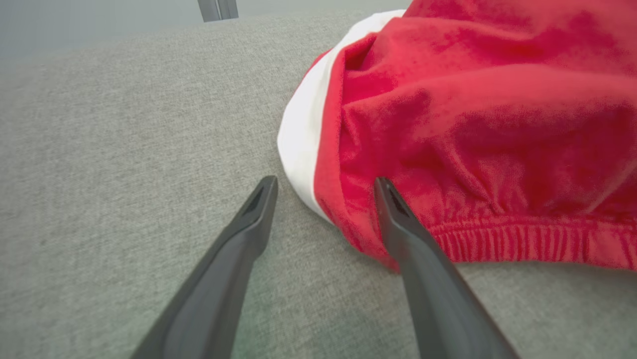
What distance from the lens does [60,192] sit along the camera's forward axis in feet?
0.349

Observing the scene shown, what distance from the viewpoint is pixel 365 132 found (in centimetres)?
10.3

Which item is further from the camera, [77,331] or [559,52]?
[559,52]

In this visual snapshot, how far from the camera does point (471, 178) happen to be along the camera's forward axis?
9.6 cm

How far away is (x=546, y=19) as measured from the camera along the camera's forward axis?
0.330 feet

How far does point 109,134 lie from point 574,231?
22.2 centimetres

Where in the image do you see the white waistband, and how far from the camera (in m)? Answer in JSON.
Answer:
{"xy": [303, 134], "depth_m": 0.110}

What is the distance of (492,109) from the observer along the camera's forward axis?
87mm

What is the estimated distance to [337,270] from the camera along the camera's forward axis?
94 mm

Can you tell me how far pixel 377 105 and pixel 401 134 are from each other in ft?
0.051

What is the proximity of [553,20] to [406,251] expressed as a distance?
12.0 centimetres

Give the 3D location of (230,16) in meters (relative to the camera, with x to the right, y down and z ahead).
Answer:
(-0.186, -0.330, 0.506)

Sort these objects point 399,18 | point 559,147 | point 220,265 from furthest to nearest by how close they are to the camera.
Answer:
point 399,18 → point 559,147 → point 220,265

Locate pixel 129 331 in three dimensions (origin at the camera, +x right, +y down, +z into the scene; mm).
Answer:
(-64, 54, 79)

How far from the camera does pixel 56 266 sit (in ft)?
0.290

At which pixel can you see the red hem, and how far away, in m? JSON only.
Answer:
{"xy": [522, 239], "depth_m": 0.096}

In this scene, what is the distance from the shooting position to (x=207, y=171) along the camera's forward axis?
117 mm

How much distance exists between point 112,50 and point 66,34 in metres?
0.388
